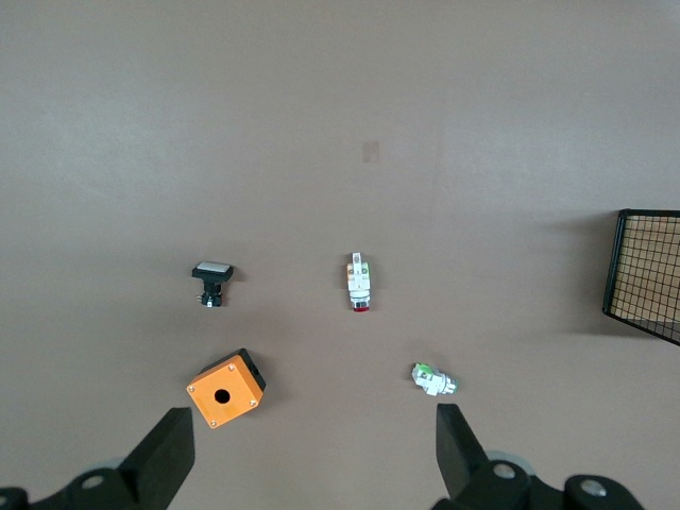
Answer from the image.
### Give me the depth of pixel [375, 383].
It's 627 mm away.

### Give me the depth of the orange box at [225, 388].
It's 559 mm away.

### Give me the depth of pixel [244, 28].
It's 555 mm away.

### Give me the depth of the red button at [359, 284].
It's 570 mm away.

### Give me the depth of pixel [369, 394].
It's 629 mm away.

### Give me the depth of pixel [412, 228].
It's 594 mm away.

